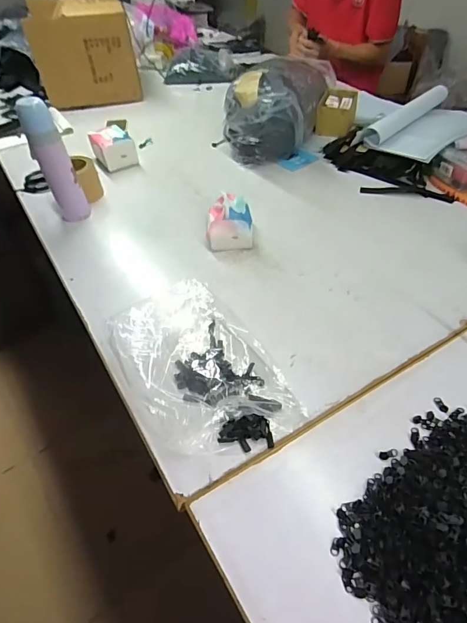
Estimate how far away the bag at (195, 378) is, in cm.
63.9
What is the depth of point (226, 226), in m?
0.839
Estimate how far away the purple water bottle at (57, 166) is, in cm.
87.2
